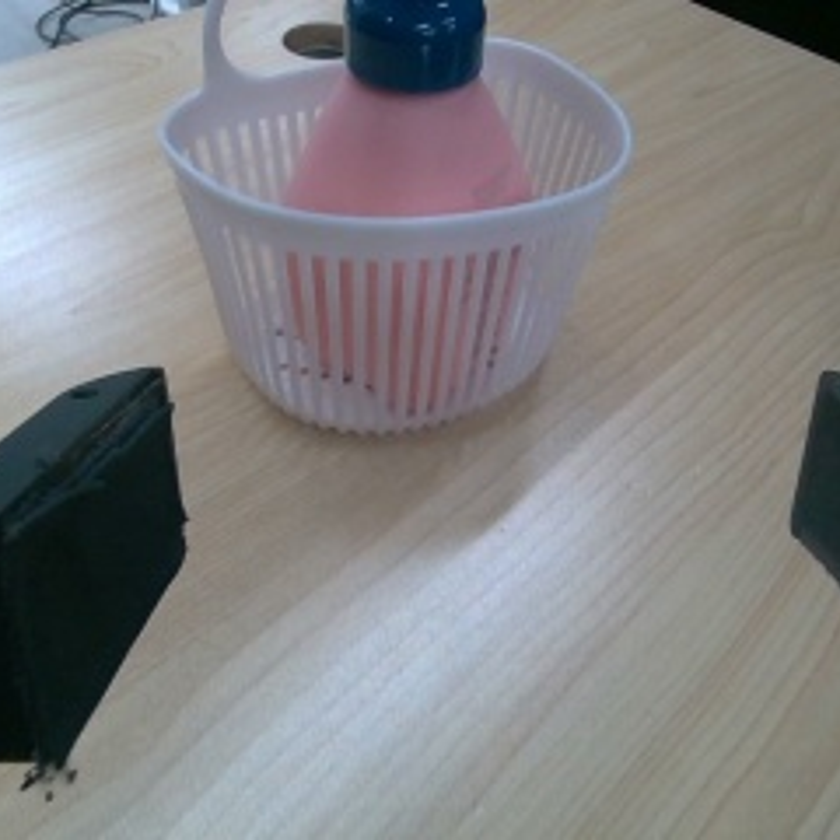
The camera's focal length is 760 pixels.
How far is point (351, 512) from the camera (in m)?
0.25
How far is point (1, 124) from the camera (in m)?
0.38
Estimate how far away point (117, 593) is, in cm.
8.3
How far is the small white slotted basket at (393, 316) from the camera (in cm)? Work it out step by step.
Real span: about 12.1 cm
Opposite edges: (183, 202), (586, 257)
Apparent span = sqrt((586 - 183)^2 + (257 - 202)^2) = 407 px
Distance = focal length * real span / apparent span = 760 * 12.1 / 407 = 22.6 cm
